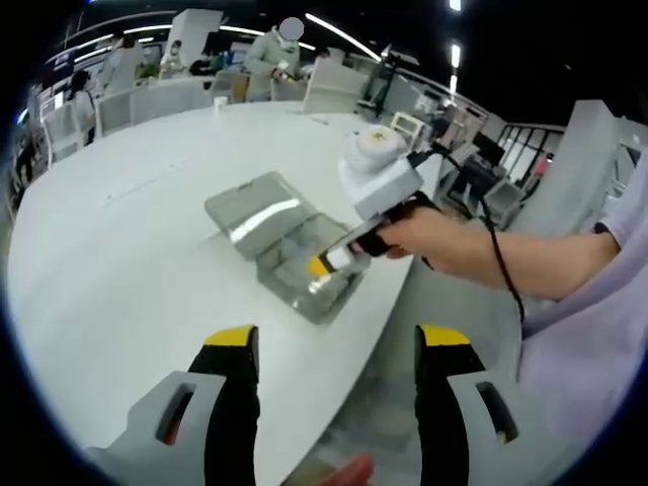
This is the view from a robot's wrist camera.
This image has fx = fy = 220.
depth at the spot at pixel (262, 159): 22.6 inches
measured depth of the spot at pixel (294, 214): 14.4 inches
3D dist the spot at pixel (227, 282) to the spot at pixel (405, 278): 12.6 inches
